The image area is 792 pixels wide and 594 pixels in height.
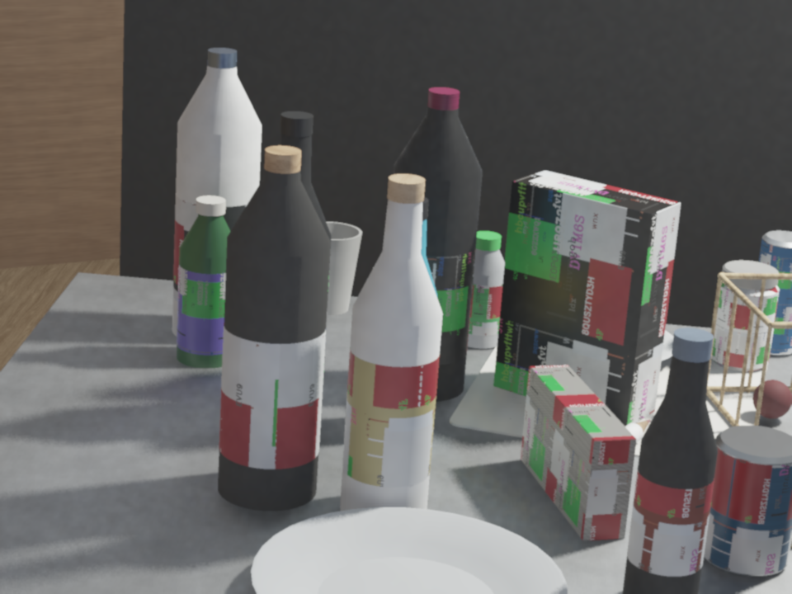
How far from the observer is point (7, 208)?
4424mm

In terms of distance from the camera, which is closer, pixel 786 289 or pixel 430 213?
pixel 430 213

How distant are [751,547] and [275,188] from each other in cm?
49.4

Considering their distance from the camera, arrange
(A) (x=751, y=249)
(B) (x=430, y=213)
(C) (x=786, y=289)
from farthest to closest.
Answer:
(A) (x=751, y=249) > (C) (x=786, y=289) > (B) (x=430, y=213)

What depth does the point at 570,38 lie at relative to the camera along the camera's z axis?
7.404 feet

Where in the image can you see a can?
[751, 502]

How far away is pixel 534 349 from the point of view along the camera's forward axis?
5.934 ft

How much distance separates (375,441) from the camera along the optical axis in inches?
59.14

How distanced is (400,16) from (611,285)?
66.1 cm

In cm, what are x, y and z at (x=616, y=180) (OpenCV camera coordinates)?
(28.6, -15.1, 231.2)

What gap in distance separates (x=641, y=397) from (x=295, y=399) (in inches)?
16.52

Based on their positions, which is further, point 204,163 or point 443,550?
point 204,163

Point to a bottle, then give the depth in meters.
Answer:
[274, 343], 1.495 meters

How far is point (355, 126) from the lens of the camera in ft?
7.594

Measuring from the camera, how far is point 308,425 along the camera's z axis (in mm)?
1537

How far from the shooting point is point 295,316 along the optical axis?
1.491 meters

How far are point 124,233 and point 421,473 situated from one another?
3.186 ft

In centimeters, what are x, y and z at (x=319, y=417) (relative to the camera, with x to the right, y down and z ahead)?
(-6.7, 10.5, 155.5)

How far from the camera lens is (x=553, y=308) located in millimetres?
1784
